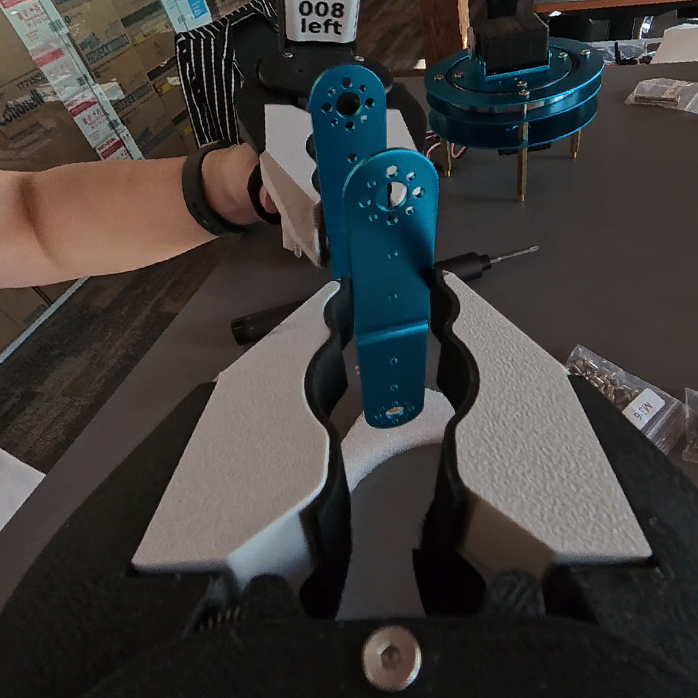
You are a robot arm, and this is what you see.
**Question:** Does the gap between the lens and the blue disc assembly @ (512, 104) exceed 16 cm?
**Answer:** yes

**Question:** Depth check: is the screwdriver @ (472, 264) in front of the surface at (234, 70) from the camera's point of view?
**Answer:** yes

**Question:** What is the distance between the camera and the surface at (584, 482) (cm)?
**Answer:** 7.1 cm

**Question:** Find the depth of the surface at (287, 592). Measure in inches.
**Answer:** 2.4 in

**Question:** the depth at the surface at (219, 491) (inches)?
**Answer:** 3.0 in

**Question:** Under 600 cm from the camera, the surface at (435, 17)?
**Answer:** yes

